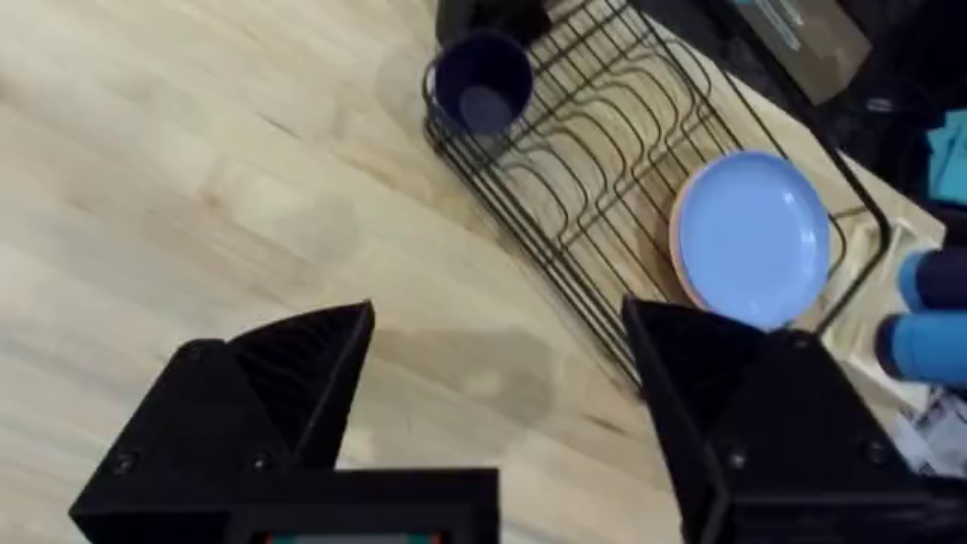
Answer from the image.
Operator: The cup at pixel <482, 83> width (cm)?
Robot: Probably around 8.3 centimeters.
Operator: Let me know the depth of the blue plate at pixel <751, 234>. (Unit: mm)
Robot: Depth: 564 millimeters.
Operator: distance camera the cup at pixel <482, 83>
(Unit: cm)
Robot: Its depth is about 50.7 centimeters.
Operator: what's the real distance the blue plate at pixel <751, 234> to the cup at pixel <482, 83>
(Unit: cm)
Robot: It's about 31.1 centimeters.
